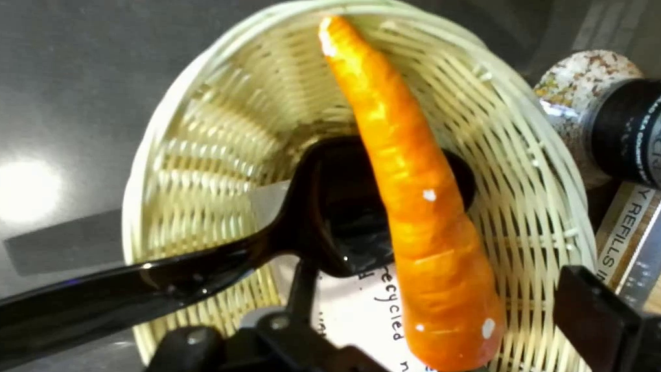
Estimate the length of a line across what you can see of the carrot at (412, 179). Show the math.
Real size ≈ 12.4 cm
Edges: (375, 49), (468, 370)
Size in the image = √((468 − 375)² + (370 − 49)²) = 334 px
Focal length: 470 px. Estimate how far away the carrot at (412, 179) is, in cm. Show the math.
Depth = focal length × real size ÷ size in the image = 470 × 12.4 ÷ 334 = 17.4 cm
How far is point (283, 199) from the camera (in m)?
0.20
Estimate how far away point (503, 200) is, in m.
0.19
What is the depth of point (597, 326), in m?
0.13
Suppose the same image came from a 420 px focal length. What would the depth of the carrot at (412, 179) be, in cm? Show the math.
Depth = focal length × real size ÷ size in the image = 420 × 12.4 ÷ 334 = 15.6 cm
